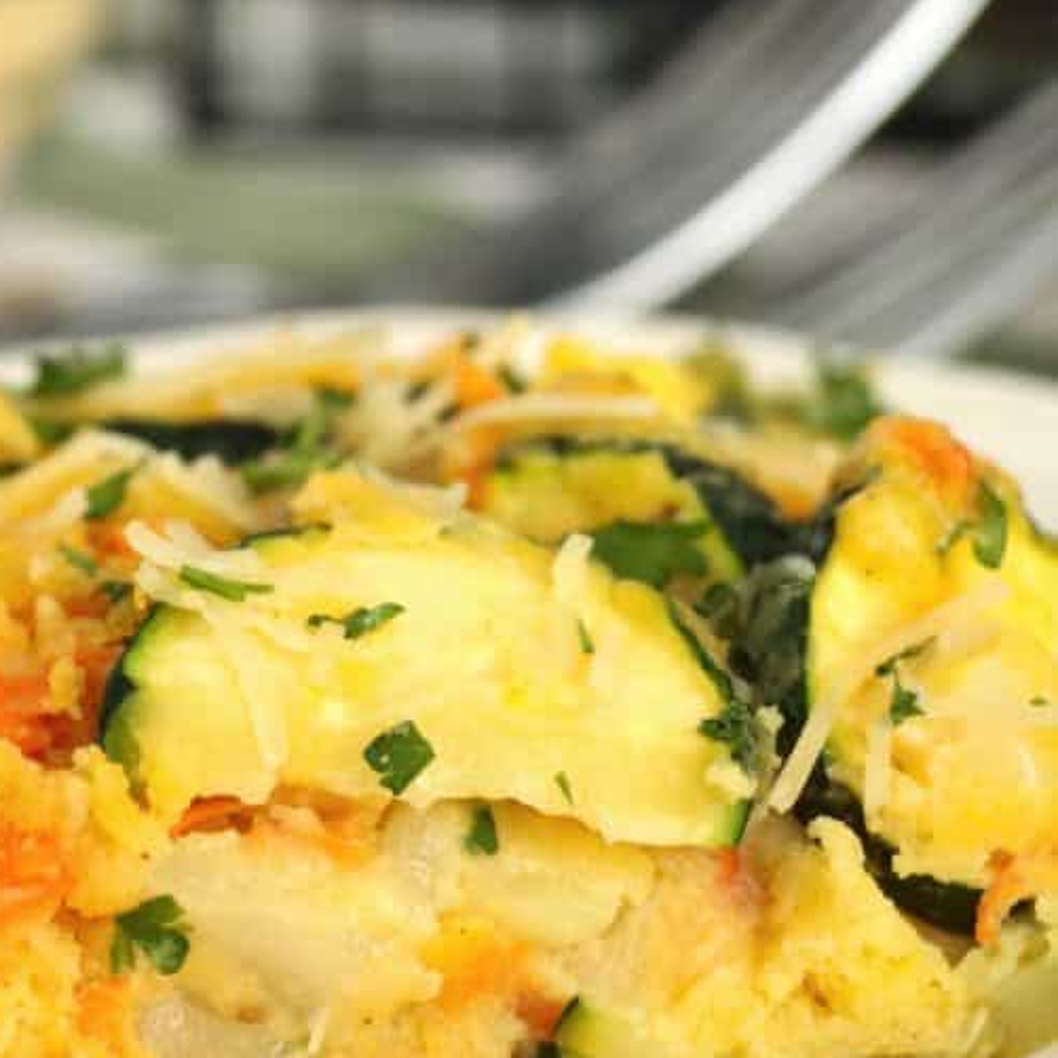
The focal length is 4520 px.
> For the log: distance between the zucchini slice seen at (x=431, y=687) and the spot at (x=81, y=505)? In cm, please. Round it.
3 cm.
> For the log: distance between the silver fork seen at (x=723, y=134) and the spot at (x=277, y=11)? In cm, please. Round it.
16 cm.
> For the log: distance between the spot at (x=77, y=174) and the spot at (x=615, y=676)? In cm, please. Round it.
32 cm.
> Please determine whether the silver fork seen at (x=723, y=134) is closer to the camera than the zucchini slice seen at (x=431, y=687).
No.
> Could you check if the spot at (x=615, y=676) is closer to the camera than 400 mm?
Yes.
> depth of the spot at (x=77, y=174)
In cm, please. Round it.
59 cm.
